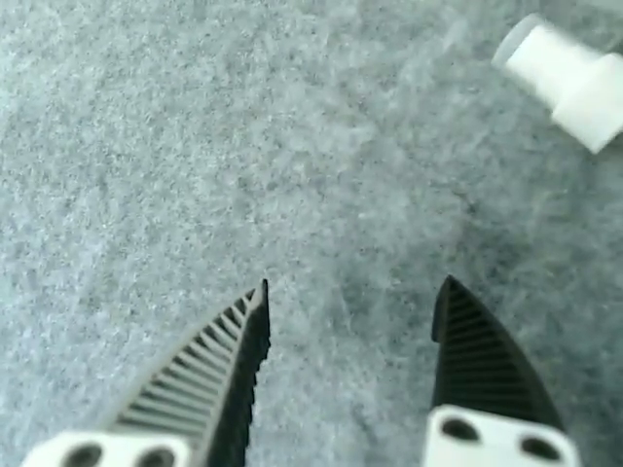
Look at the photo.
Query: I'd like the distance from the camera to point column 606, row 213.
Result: It's 12.9 cm away.
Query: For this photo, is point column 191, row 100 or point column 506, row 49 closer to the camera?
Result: It's point column 506, row 49.
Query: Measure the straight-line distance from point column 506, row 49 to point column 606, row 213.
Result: Roughly 6.1 cm.
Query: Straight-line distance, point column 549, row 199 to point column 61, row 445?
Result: About 13.7 cm apart.
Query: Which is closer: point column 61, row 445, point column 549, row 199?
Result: Going with point column 61, row 445.
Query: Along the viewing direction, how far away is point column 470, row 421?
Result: Its depth is about 7.6 cm.
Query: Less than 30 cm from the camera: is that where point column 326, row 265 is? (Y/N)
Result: Y
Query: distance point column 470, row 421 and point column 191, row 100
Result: Looks like 15.7 cm.
